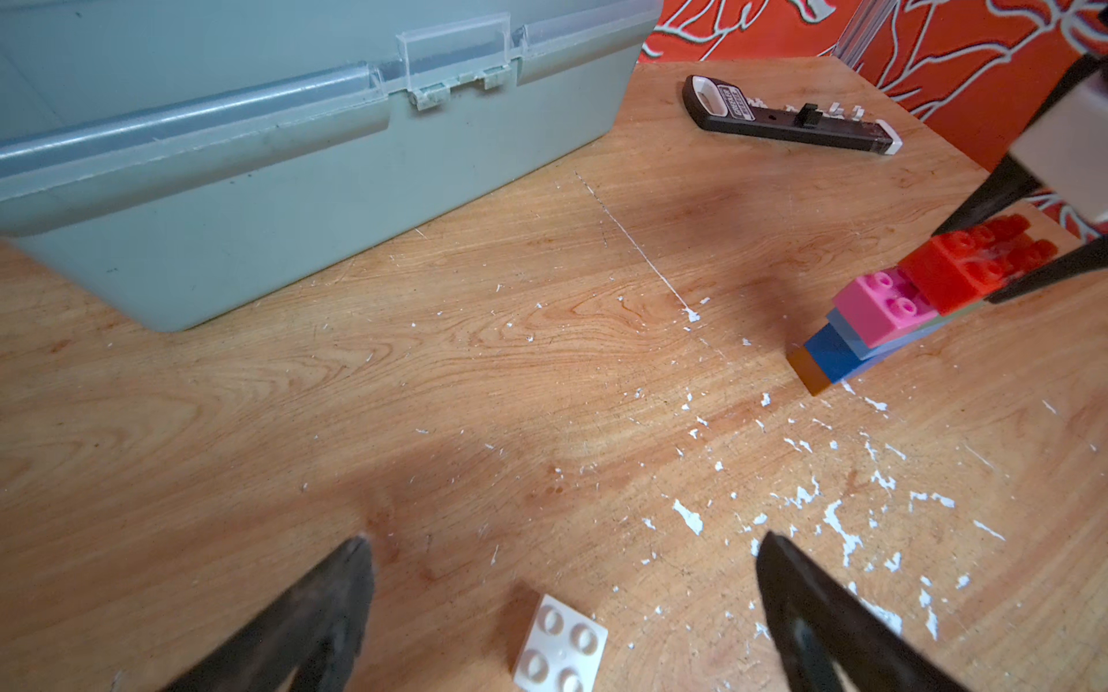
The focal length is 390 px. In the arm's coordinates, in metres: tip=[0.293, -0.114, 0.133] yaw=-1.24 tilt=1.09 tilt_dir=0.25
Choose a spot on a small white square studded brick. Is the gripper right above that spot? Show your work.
Small white square studded brick: at (560, 643)
Going straight down, the gripper lands at: (525, 592)
Error right in the picture ≈ 0.015 m
Error up in the picture ≈ -0.019 m
Picture right, in the arm's axes = (cos(yaw), sin(yaw)) = (cos(-1.24), sin(-1.24)) = (0.325, -0.946)
Picture up, in the arm's axes = (-sin(yaw), cos(yaw)) = (0.946, 0.325)
Move = error right × picture right + error up × picture up = 0.015 × (0.325, -0.946) + (-0.019) × (0.946, 0.325) = (-0.013, -0.020) m
Target = tip + move = (0.293, -0.114) + (-0.013, -0.020) = (0.280, -0.134) m
Length of the move = √((-0.013)² + (-0.020)²) = 0.024 m
Lined up (within 0.02 m)? 0.024 ≥ 0.02, so no
